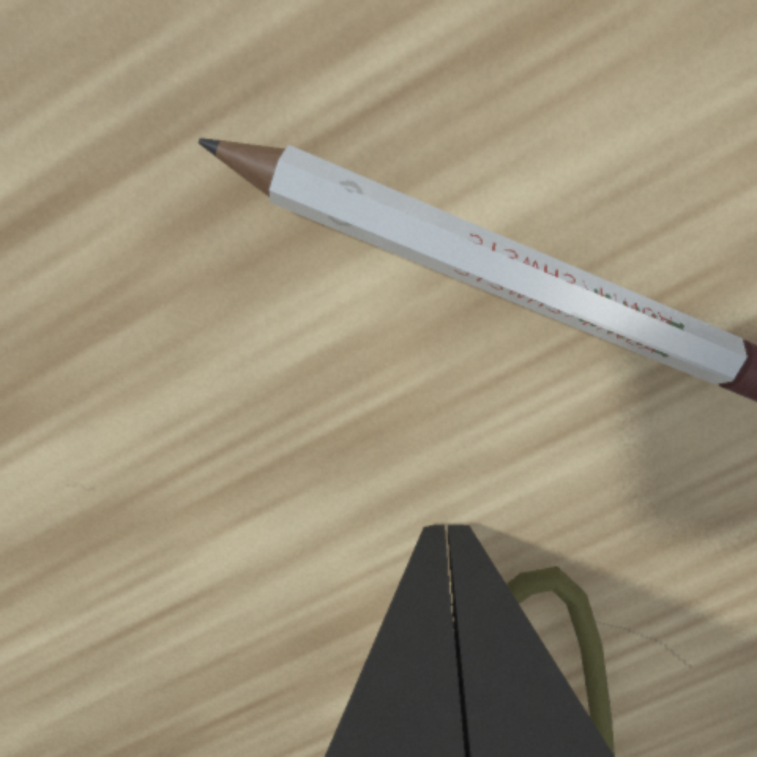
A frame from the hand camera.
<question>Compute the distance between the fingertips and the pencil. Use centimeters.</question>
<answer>5.0 centimetres</answer>
